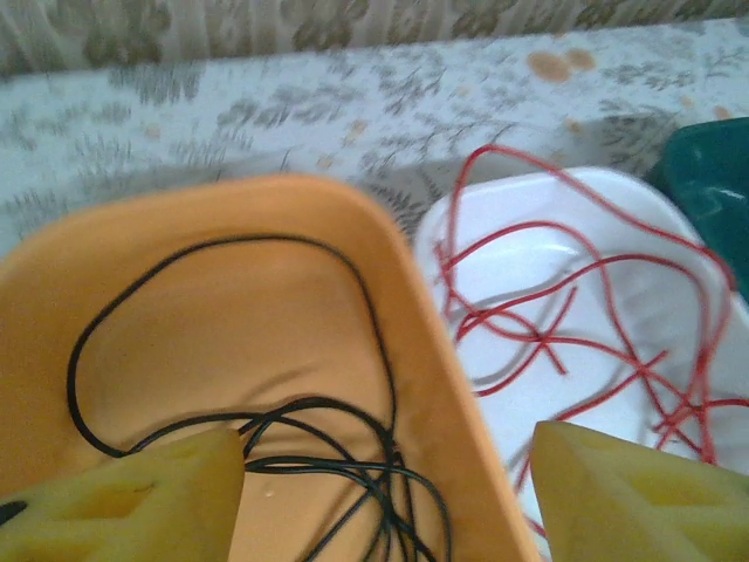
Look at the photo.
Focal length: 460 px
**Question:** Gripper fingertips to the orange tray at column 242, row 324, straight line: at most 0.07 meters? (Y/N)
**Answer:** N

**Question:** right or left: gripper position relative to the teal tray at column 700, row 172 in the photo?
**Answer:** left

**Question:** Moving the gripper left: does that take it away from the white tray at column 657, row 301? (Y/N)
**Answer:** Y

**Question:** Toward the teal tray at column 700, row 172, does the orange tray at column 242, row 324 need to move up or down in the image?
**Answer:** up

